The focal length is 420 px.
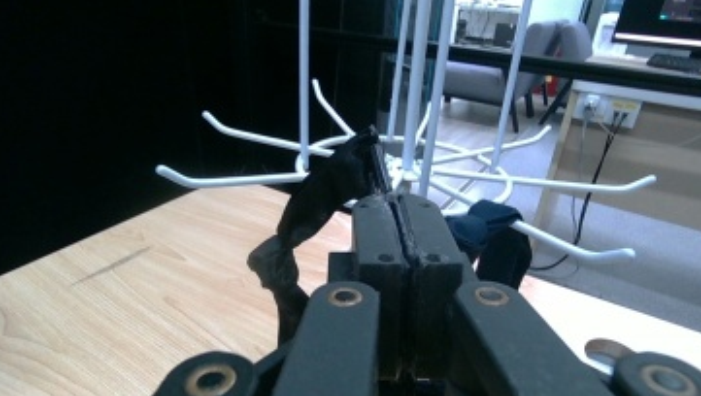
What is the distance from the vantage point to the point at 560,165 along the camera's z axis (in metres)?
1.392

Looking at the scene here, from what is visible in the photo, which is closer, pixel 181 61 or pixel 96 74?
pixel 96 74

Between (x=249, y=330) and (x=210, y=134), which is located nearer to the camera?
(x=249, y=330)

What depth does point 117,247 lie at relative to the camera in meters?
0.483

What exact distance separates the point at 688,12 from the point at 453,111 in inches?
87.15

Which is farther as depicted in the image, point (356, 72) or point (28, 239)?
point (356, 72)

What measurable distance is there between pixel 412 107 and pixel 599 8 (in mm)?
4079

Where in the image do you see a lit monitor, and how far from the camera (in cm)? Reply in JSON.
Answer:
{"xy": [696, 10], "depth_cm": 138.0}

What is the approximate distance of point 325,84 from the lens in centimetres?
137.3

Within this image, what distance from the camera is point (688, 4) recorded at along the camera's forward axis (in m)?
1.384

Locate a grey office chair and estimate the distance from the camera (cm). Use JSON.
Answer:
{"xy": [540, 37], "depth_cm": 319.7}

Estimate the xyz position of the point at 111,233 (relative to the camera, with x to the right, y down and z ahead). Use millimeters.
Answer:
(-286, 43, 509)

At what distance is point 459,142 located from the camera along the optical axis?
287.9 cm

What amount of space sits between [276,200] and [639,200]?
124.0 centimetres

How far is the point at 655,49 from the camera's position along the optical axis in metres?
1.561

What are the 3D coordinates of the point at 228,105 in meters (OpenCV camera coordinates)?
(-0.419, -0.317, 1.467)

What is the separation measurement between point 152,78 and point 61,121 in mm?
270

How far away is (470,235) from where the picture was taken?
0.139 m

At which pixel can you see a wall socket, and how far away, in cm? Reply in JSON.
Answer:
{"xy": [610, 111], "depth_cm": 124.1}

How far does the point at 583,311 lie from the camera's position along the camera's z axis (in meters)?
0.418
